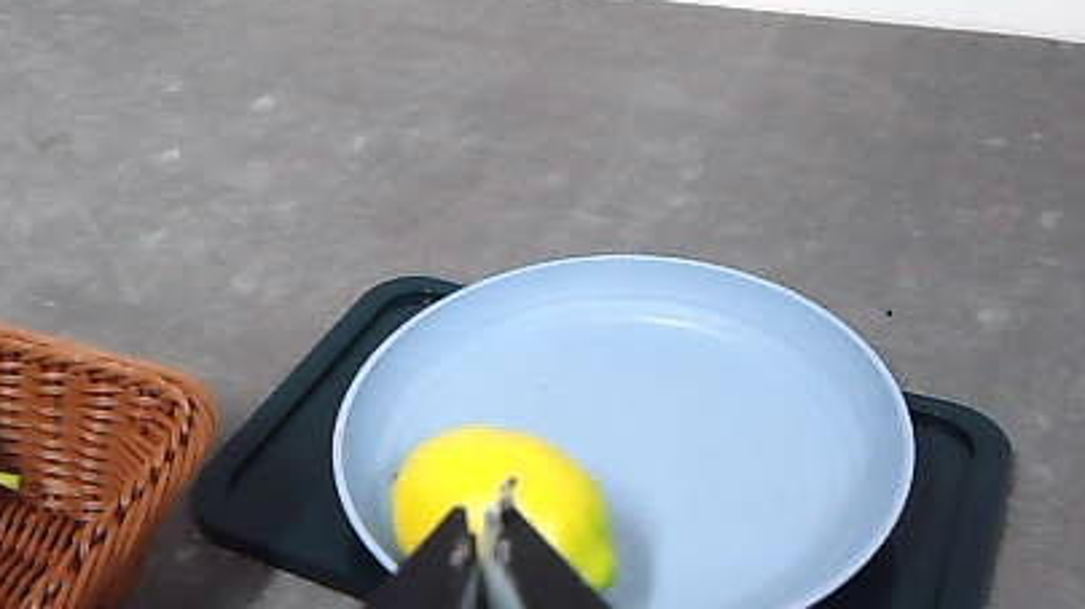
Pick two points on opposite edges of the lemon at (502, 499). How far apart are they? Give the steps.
Physical size ≈ 7.2 cm
Edges: (392, 482), (607, 517)
Size in pixels = √((607 − 392)² + (517 − 482)²) = 218 px
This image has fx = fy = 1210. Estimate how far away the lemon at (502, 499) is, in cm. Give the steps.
Depth = focal length × physical size ÷ size in pixels = 1210 × 7.2 ÷ 218 = 40.0 cm
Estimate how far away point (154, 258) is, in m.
0.589
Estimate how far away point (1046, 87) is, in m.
0.657
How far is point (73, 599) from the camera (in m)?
0.344
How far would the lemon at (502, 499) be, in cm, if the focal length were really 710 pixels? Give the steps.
Depth = focal length × physical size ÷ size in pixels = 710 × 7.2 ÷ 218 = 23.4 cm
